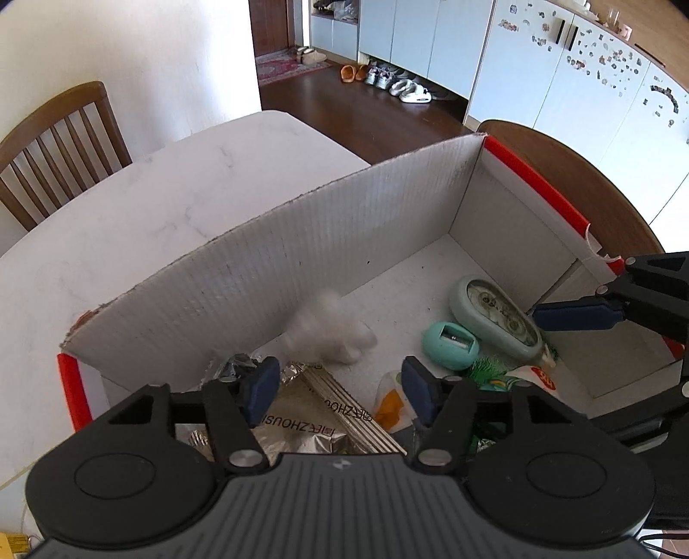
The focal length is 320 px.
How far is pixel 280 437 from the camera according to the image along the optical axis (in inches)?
6.09

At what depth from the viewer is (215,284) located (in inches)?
5.78

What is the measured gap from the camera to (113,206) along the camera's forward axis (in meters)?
0.291

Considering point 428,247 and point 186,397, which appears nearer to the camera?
point 186,397

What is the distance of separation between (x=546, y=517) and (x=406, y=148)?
1.721 m

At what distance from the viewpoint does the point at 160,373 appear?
15.8 centimetres

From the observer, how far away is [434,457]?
0.195ft

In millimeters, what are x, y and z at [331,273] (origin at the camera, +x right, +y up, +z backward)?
(-7, 9, -205)

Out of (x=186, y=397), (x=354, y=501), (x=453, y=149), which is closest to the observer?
(x=354, y=501)

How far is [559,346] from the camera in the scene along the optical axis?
0.213 meters

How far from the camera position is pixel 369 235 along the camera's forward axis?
20.2cm

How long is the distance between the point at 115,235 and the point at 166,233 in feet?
0.221

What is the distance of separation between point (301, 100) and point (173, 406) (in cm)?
213.5

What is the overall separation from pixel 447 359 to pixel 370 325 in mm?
60

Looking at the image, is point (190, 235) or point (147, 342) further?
point (190, 235)

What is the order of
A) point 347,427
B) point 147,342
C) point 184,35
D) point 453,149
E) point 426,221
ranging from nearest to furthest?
1. point 147,342
2. point 347,427
3. point 453,149
4. point 426,221
5. point 184,35

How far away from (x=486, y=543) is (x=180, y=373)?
18.1 centimetres

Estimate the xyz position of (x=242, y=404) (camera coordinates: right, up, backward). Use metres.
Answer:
(-0.029, -0.034, -0.086)

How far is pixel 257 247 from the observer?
0.488 feet

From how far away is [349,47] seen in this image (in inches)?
77.23

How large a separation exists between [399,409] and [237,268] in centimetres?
11.2

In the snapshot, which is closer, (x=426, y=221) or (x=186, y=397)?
(x=186, y=397)

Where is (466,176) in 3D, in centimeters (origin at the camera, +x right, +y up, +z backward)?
(9.2, 8.2, -21.7)
